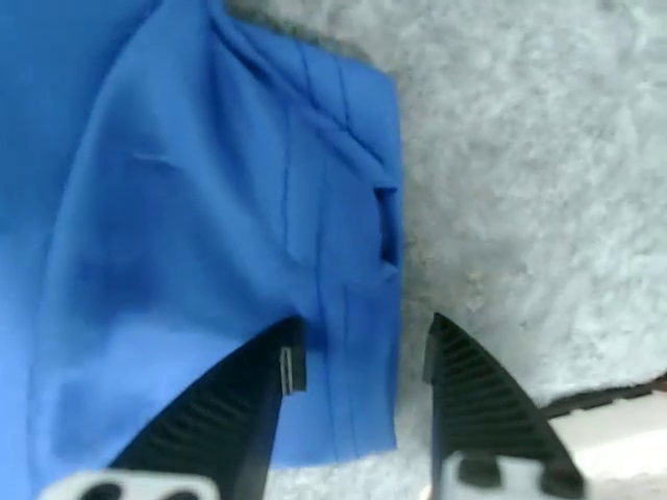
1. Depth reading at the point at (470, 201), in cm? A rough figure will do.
The distance between the lens and the point at (470, 201) is 12 cm.
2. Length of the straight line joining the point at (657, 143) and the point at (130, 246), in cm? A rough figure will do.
Taking depth into account, the point at (657, 143) and the point at (130, 246) are 13 cm apart.
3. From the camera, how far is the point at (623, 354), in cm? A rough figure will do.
The distance between the lens and the point at (623, 354) is 15 cm.
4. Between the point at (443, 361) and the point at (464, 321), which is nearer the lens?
Comparing the point at (464, 321) with the point at (443, 361), the nearer to the camera is the point at (443, 361).
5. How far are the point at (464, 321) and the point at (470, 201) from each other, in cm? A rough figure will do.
The point at (464, 321) and the point at (470, 201) sit about 4 cm from each other.
